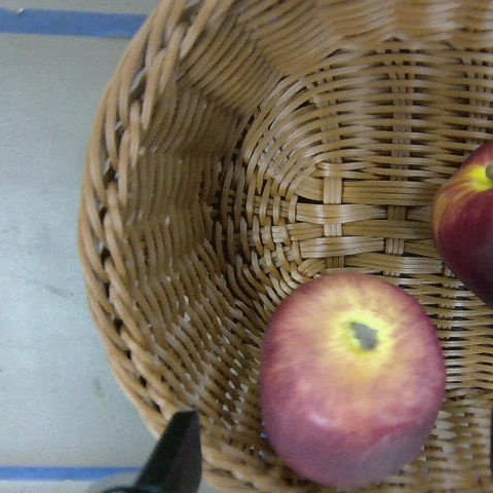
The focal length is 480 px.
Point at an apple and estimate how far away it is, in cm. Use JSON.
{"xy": [351, 374], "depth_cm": 16.4}
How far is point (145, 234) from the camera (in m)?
0.173
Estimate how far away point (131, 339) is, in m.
0.168
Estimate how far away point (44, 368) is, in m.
0.246
